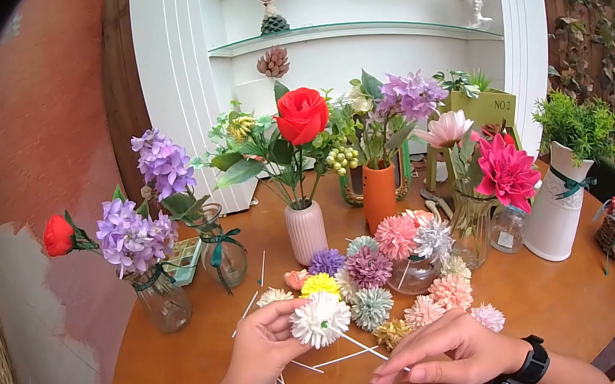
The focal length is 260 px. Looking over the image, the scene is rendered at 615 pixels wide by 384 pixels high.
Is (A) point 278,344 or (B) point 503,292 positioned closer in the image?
(A) point 278,344

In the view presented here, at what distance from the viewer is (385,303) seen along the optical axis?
30.3 centimetres

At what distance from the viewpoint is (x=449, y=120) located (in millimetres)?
314

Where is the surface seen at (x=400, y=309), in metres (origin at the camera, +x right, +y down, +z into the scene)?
(0.134, 0.171, 0.331)

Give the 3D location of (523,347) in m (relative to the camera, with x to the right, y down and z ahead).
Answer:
(0.209, 0.147, 0.148)

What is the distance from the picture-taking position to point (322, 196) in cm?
61.1

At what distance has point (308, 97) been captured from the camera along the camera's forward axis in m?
0.251

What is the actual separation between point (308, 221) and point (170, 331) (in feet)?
1.043

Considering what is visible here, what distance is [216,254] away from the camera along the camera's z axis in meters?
0.374

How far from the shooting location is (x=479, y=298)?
0.312 meters

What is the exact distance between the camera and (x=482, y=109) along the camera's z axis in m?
0.435

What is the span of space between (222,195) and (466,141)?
552 mm

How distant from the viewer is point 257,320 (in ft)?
0.804

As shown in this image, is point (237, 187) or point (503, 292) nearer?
point (503, 292)

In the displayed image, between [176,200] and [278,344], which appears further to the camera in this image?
[176,200]

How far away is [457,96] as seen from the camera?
42.8cm

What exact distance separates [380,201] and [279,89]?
0.913ft

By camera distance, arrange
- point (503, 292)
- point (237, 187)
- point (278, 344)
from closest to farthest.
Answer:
point (278, 344)
point (503, 292)
point (237, 187)

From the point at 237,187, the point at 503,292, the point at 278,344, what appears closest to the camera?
the point at 278,344

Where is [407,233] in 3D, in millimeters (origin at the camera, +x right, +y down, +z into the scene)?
(135, 54, 324)

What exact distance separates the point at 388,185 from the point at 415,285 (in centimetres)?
18.4

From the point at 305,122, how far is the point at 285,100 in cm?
3.4

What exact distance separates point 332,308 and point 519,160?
0.298 metres
